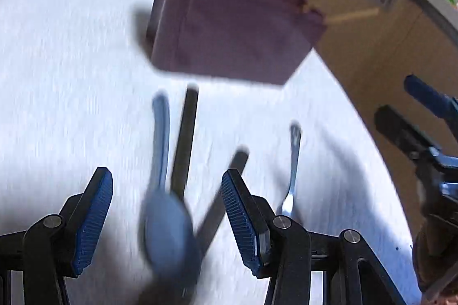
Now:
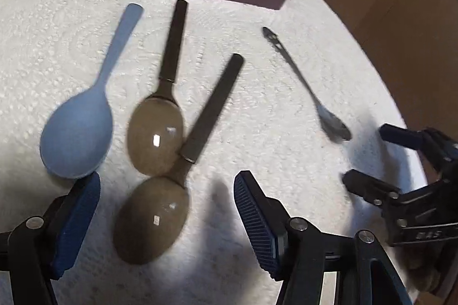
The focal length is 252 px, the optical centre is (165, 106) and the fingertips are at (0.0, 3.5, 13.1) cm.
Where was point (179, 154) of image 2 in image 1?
[188, 249]
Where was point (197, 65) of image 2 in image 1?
[206, 162]
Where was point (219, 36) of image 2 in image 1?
[226, 127]
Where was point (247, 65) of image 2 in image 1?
[251, 157]
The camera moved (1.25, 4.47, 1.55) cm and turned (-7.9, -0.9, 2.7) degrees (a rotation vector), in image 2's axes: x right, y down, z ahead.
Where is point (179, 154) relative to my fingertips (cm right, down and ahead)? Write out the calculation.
Match in image 1: (188, 249)
Lens distortion: too large to triangulate
Depth by eye ≈ 13.6 cm
Right of the camera = (x - centre x) × depth / focal length = (179 - 165) × 13.6 / 252 = 0.8 cm
Down from the camera = (y - centre y) × depth / focal length = (154 - 106) × 13.6 / 252 = 2.6 cm
From the fingertips = (right, down, depth) - fingertips = (0.8, 2.6, 13.6) - (0.0, 3.5, 13.1) = (0.8, -0.9, 0.5) cm
If I closed now, would that point be between the fingertips? maybe
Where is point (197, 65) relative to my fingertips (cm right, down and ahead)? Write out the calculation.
Match in image 1: (206, 162)
Lens distortion: small
With the camera's turn undone = (206, 162) rotated by (7.9, 0.9, -2.7) degrees = (211, 124)
Shift in y = 124 - 65 = 59 px
Pixels from centre = 124 - 106 = 18 px
Depth = (focal length × move down - pixels from centre × move ahead) / shift = (252 × 4.47 - 18 × 1.55) / 59 = (1126.44 - 27.9) / 59 = 1098.54 / 59 = 18.6 cm
Right of the camera = (x - centre x) × depth / focal length = (197 - 165) × 18.6 / 252 = 2.4 cm
Down from the camera = (y - centre y) × depth / focal length = (65 - 106) × 18.6 / 252 = -3.0 cm
From the fingertips = (right, down, depth) - fingertips = (2.4, -3.0, 18.6) - (0.0, 3.5, 13.1) = (2.4, -6.5, 5.5) cm
If I closed now, would that point be between the fingertips? no
